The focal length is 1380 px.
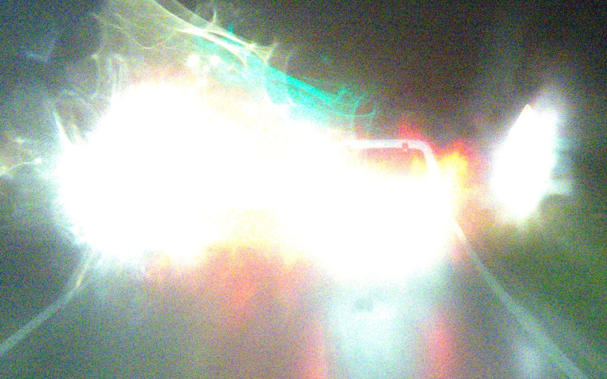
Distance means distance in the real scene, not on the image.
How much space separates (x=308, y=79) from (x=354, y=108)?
652 mm

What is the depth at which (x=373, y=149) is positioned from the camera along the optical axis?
16419 mm

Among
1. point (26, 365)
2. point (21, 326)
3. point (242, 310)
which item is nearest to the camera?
point (26, 365)

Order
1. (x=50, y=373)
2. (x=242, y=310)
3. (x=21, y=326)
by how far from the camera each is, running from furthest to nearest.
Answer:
(x=242, y=310), (x=21, y=326), (x=50, y=373)

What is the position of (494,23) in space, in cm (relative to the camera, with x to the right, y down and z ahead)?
(453, -391, 3266)

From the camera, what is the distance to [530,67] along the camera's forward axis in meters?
32.7

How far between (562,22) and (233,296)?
18.4 meters

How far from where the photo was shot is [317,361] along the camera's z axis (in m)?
16.2

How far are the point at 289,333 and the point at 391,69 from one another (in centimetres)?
332

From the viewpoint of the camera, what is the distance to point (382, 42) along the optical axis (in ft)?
53.4

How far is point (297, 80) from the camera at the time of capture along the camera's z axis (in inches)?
644

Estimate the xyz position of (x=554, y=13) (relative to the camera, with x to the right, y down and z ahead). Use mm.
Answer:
(5905, -4131, 32489)

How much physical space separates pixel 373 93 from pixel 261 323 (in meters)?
3.02

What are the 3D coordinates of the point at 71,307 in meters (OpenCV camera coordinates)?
(-2.50, 1.26, 14.83)

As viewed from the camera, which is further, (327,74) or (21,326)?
(327,74)

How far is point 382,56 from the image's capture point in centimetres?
1632

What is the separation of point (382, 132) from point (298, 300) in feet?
7.26

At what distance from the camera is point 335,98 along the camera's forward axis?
16.3m

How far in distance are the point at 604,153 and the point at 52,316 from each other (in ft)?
68.3

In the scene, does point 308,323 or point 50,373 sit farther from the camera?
point 308,323

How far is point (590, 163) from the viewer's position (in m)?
32.5

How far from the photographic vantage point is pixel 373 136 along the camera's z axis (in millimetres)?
16414

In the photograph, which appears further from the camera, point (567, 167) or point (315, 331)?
point (567, 167)
